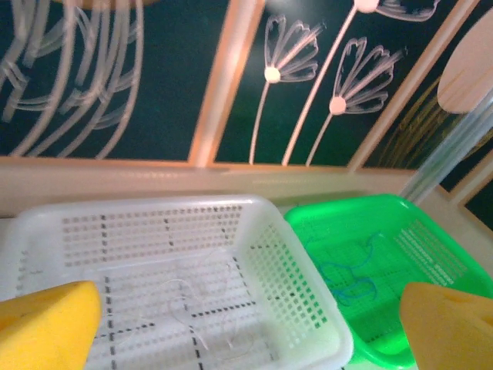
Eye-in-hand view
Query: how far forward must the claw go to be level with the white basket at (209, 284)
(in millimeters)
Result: Still 279 mm.
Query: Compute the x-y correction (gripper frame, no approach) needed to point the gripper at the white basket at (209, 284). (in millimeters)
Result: The gripper should go 57 mm to the left and 267 mm down.
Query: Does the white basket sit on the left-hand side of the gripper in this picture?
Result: Yes.
